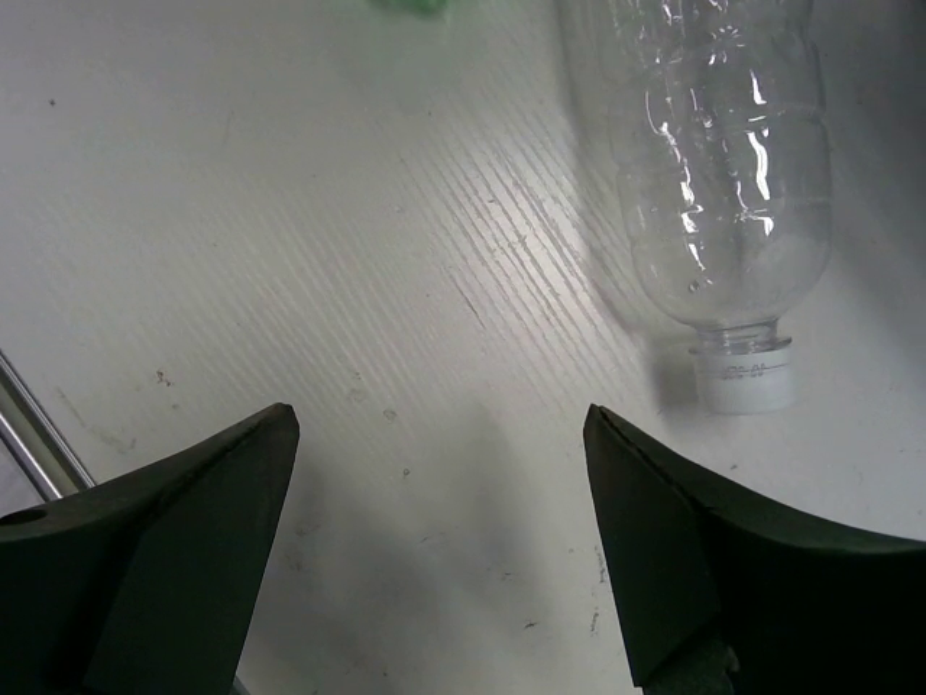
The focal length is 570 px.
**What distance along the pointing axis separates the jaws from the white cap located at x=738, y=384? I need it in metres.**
0.029m

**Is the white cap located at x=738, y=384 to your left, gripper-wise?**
no

